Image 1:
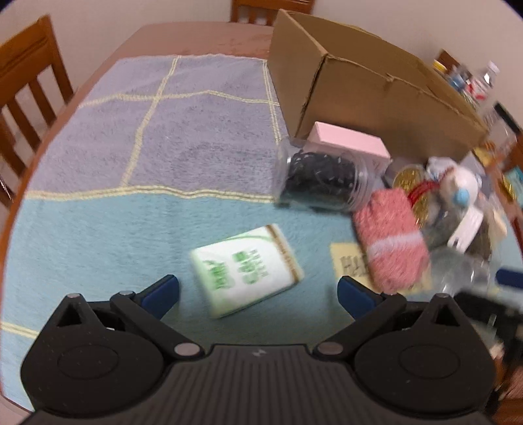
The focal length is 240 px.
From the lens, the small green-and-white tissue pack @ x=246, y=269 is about 14.9 centimetres away.
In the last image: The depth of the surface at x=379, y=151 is 21.4 centimetres.
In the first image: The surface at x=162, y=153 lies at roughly 21.2 centimetres from the camera.
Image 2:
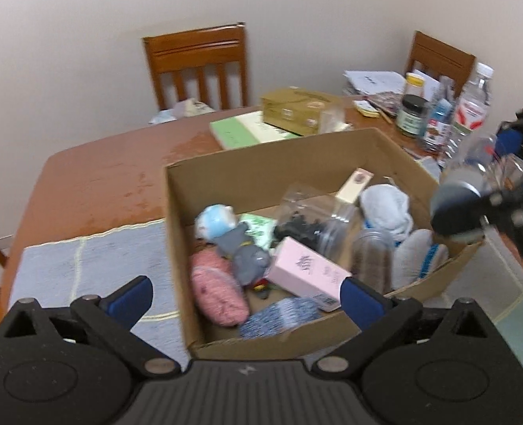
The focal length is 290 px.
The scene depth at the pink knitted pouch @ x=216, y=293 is 25.9 centimetres.
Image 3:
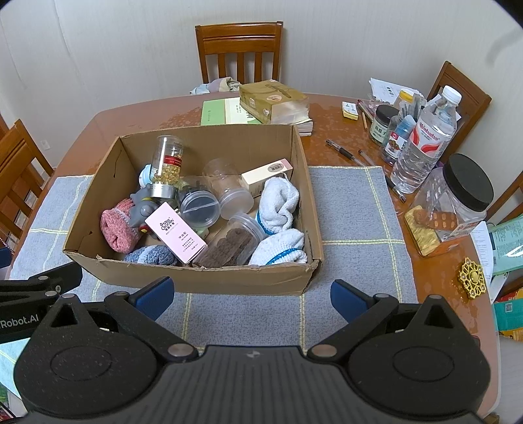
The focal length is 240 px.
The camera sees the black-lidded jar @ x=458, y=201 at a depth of 23.5 centimetres.
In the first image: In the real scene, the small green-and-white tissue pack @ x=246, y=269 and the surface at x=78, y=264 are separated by 12.9 centimetres, point to point.
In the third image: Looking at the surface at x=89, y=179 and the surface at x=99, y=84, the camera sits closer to the surface at x=89, y=179.
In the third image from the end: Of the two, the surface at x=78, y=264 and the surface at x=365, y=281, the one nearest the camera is the surface at x=78, y=264.
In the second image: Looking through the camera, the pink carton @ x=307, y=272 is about 27.3 centimetres away.
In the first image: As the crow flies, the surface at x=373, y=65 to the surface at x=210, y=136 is 35.2 centimetres.
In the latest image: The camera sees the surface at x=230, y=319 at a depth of 29.0 centimetres.
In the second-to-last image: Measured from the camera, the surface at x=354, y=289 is 12.5 centimetres away.
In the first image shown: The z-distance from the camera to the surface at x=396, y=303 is 8.2 centimetres.
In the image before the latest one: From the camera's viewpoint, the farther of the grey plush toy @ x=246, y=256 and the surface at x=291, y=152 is the surface at x=291, y=152.
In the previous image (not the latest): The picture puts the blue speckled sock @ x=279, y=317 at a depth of 25.7 centimetres.
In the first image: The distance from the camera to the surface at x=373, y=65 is 34.8 centimetres.
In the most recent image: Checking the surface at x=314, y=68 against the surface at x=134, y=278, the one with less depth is the surface at x=134, y=278.
